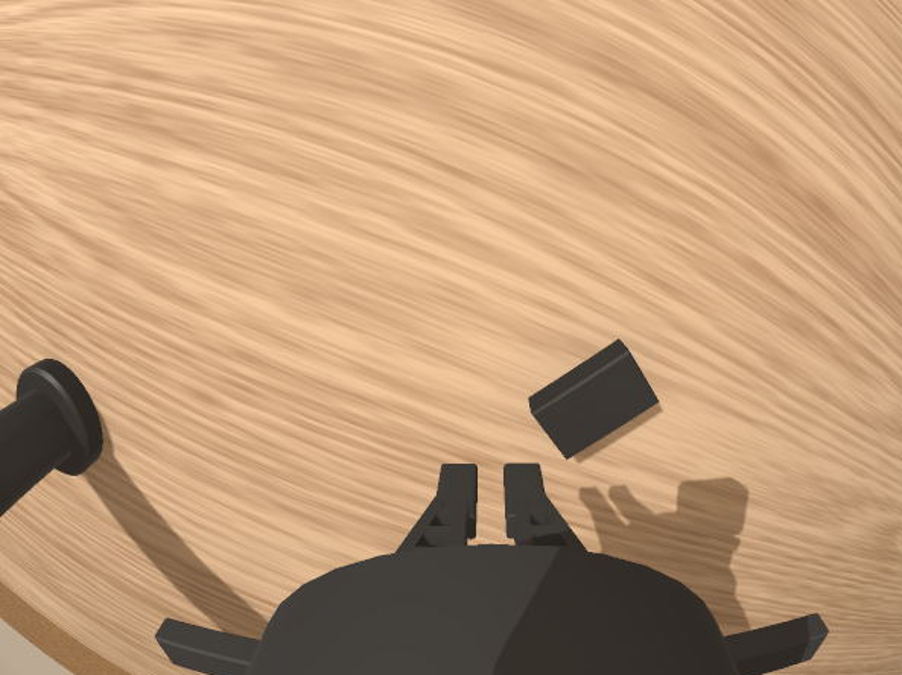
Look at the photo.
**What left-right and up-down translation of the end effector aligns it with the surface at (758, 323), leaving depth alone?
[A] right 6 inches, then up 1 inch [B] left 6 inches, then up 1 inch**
A

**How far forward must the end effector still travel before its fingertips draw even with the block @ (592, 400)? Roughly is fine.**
4 inches

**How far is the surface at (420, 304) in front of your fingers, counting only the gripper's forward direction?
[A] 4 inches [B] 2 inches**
A

